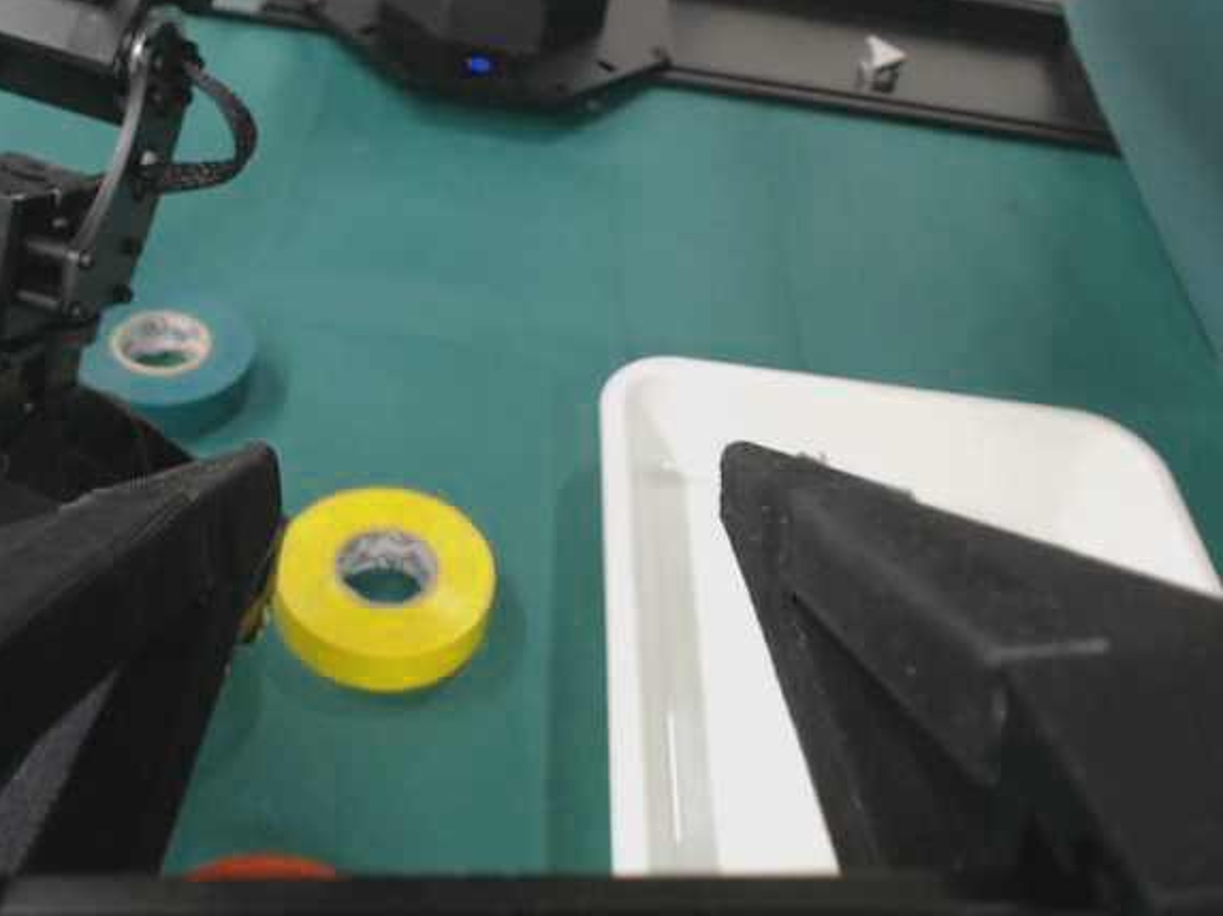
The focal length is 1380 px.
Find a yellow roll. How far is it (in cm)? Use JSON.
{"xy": [380, 648], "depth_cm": 43.3}
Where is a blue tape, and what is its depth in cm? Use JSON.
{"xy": [171, 355], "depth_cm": 53.4}
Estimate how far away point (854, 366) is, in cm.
60.8
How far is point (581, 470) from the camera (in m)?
0.529
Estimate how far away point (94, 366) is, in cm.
50.4
